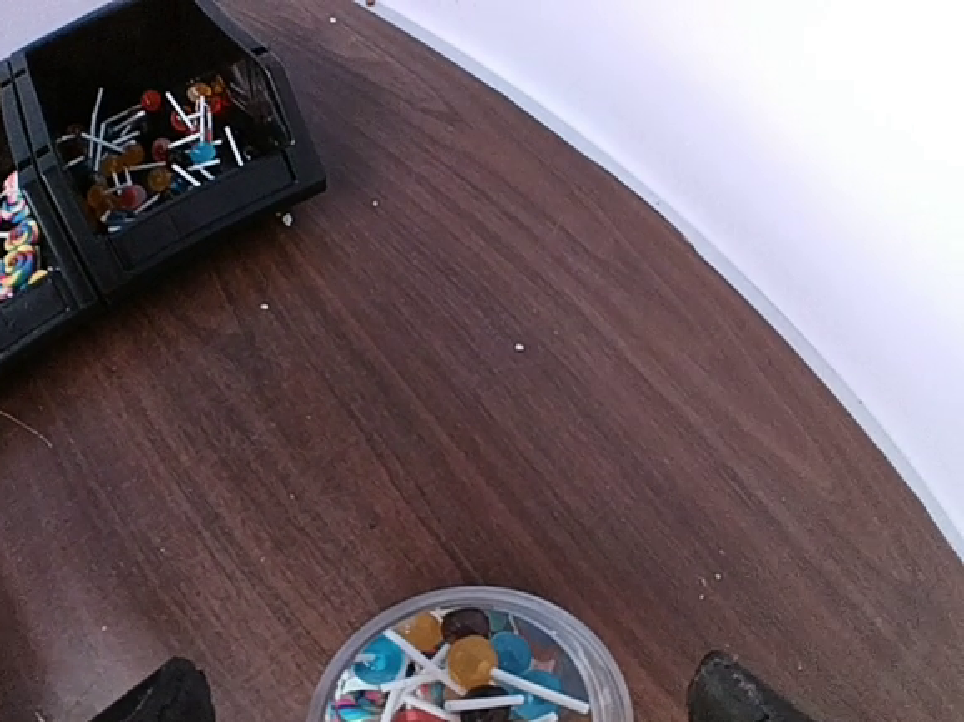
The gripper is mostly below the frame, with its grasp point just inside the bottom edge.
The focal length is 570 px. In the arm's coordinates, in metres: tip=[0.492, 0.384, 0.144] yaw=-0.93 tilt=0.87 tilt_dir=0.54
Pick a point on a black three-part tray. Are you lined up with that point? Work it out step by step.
Black three-part tray: at (25, 103)
Going straight down, the gripper lands at: (425, 682)
Error right in the picture ≈ -0.201 m
Error up in the picture ≈ 0.231 m
Picture right, in the arm's axes = (cos(yaw), sin(yaw)) = (cos(-0.93), sin(-0.93)) = (0.598, -0.802)
Picture up, in the arm's axes = (-sin(yaw), cos(yaw)) = (0.802, 0.598)
Move = error right × picture right + error up × picture up = -0.201 × (0.598, -0.802) + 0.231 × (0.802, 0.598) = (0.065, 0.299) m
Goal = tip + move = (0.492, 0.384) + (0.065, 0.299) = (0.557, 0.683) m
Distance to move = √(0.065² + 0.299²) = 0.306 m
Lined up (within 0.02 m)? 0.306 ≥ 0.02, so no
